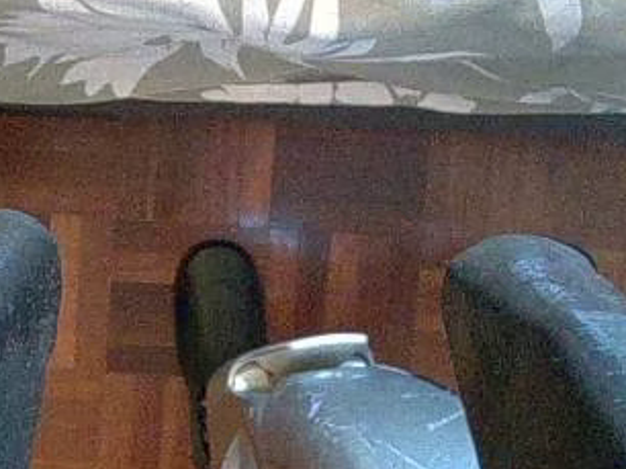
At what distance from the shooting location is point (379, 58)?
0.324 meters

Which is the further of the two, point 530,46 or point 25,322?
point 530,46

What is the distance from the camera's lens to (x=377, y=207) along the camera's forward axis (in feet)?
2.286

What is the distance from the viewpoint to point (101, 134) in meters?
0.652

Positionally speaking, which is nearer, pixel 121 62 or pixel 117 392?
pixel 121 62

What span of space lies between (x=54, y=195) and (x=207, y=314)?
158 millimetres

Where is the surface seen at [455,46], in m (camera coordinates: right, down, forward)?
(0.050, -0.069, 0.313)

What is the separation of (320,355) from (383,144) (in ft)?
1.194

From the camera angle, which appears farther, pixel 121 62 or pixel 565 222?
pixel 565 222

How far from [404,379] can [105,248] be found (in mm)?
429

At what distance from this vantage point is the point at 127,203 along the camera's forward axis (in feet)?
2.172

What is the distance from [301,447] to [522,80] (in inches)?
7.52

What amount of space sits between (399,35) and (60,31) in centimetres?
12.0

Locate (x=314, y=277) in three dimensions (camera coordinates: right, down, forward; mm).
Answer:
(-2, 35, 694)

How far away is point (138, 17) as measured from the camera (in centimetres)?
27.7

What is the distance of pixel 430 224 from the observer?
2.317ft

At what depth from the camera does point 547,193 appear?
721 millimetres

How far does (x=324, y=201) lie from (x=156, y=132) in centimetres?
14.7

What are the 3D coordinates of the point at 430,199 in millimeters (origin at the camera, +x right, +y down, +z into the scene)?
(93, -28, 704)

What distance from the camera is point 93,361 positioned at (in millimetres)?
672

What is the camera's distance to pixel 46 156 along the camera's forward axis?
25.47 inches

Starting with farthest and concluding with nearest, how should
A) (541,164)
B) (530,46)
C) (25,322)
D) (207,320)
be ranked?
1. (541,164)
2. (207,320)
3. (530,46)
4. (25,322)

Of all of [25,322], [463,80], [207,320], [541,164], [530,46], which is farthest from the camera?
[541,164]
